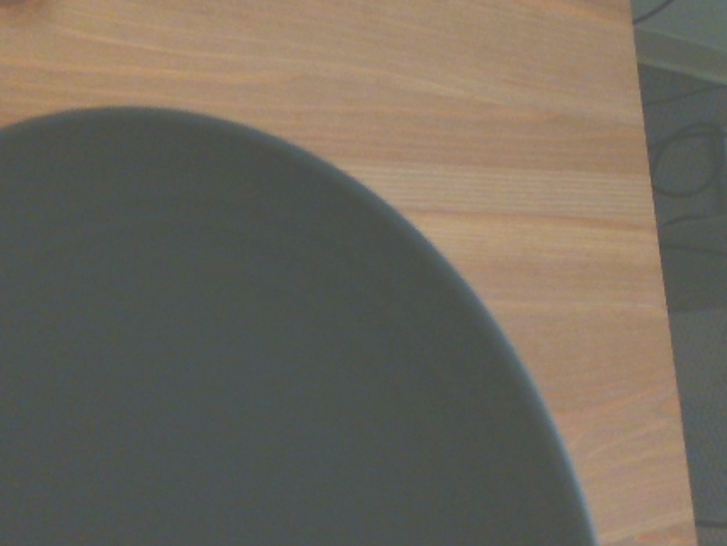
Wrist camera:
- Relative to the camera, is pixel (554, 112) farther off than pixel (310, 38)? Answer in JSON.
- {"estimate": true}
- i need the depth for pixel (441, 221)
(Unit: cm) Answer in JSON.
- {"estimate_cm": 39.6}
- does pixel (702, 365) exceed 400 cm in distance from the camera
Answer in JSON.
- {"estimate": false}
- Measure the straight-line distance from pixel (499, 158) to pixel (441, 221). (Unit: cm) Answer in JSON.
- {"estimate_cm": 4.5}
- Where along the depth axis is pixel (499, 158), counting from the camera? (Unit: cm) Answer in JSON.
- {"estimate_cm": 42.1}
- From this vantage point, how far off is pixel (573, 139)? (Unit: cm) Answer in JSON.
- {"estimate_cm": 45.4}
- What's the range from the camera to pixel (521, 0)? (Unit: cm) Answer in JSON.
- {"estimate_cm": 44.3}
